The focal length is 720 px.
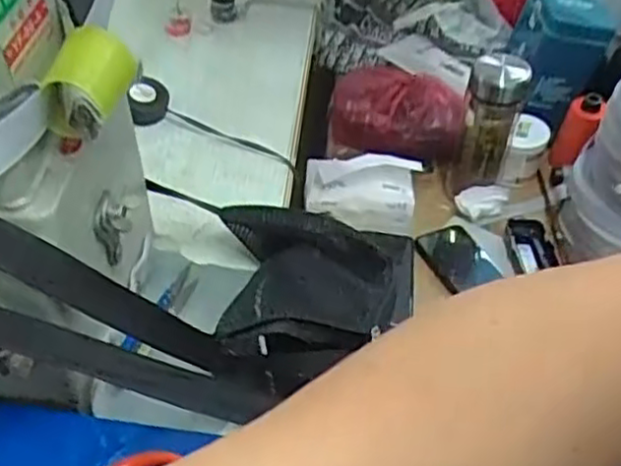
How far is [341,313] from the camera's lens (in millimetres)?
551

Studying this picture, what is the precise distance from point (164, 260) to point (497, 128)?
1.996ft

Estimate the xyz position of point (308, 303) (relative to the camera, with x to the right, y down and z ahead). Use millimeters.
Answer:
(-2, 54, 551)

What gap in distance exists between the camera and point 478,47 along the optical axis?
1.34 m

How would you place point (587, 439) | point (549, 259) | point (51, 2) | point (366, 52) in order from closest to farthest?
point (587, 439)
point (51, 2)
point (549, 259)
point (366, 52)

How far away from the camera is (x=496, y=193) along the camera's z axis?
1064 mm

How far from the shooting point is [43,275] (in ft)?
1.29

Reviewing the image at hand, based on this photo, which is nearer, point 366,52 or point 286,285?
point 286,285

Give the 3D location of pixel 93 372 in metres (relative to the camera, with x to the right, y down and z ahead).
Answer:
(-0.117, 0.075, 0.383)

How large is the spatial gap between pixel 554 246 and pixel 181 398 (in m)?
0.74

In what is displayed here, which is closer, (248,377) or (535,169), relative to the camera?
(248,377)

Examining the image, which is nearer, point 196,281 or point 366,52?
point 196,281

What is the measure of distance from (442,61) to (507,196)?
0.32m

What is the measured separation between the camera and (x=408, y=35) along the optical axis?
1.34 meters

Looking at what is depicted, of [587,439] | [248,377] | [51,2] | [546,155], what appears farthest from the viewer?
[546,155]

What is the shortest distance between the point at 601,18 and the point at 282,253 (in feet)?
3.27

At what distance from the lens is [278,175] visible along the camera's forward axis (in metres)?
0.69

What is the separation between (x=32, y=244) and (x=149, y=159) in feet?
1.10

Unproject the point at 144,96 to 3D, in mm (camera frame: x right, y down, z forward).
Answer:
(-166, -135, 728)

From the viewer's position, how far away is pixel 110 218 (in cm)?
46.1

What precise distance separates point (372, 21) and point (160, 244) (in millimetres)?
788

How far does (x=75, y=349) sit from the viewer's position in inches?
14.90

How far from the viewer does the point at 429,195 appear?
1107mm
